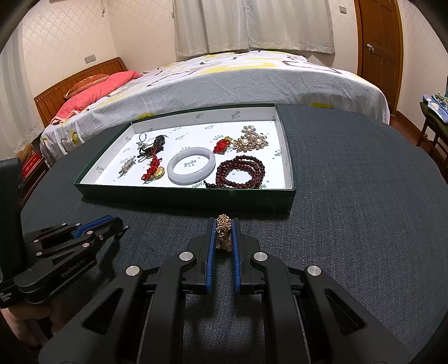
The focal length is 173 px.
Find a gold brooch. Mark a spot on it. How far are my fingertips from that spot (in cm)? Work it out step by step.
Where the fingertips would meet: pixel (225, 228), depth ~ 12.9 cm
Gold brooch: pixel (223, 234), depth ~ 12.5 cm
Ahead = object depth - fingertip depth = 12.5 - 12.9 = -0.4 cm
Right of the fingertips ~ -0.2 cm
Down from the fingertips ~ 0.4 cm
Total distance = sqrt(ahead**2 + right**2 + down**2) = sqrt((-0.4)**2 + (-0.2)**2 + 0.4**2) = 0.6 cm
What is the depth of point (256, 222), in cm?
16.4
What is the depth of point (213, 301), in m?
0.114
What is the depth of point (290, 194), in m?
0.143
